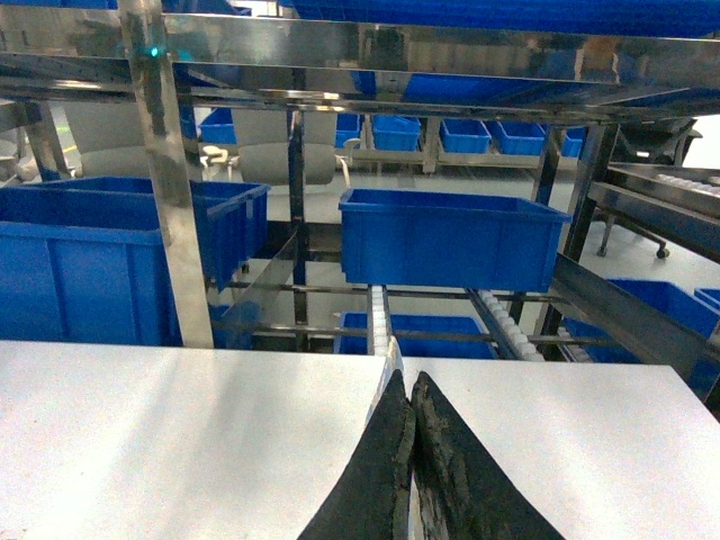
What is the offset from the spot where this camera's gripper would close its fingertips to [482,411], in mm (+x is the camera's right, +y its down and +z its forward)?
(107, 113, 367)

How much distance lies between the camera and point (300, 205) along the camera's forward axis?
46.20 inches

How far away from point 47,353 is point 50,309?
0.104 meters

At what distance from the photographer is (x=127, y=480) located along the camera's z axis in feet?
1.258

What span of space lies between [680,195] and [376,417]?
96.9 cm

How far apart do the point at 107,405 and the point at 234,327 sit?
215mm

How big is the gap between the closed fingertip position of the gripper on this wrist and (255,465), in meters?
0.351

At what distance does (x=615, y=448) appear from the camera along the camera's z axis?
0.434 metres

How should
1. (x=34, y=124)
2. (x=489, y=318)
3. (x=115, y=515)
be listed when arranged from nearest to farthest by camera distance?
(x=115, y=515), (x=489, y=318), (x=34, y=124)

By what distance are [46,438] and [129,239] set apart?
23.6 centimetres

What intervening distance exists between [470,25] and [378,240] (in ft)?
1.798

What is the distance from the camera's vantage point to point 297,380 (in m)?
0.494

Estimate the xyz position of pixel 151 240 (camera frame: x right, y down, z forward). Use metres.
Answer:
(-0.269, -0.049, 0.549)

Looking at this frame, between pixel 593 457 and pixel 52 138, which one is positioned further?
pixel 52 138

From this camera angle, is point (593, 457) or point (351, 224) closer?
point (593, 457)

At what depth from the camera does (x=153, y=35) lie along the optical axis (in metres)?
0.377

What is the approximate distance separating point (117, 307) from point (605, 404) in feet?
1.977

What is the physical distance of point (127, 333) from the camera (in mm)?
600

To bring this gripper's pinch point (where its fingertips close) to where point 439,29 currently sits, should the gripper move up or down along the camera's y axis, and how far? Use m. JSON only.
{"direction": "up", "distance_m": 0.232}

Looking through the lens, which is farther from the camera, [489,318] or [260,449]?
[489,318]

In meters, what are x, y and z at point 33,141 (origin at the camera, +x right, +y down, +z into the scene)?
(-0.843, -0.349, 1.117)

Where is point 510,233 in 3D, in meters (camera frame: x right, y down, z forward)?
(0.286, -0.096, 0.923)

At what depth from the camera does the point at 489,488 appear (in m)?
0.067

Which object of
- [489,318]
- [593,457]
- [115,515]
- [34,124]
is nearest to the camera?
[115,515]

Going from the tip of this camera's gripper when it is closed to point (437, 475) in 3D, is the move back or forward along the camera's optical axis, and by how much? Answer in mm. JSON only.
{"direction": "back", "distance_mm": 27}

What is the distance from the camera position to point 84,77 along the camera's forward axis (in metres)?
0.576

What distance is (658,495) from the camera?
1.281ft
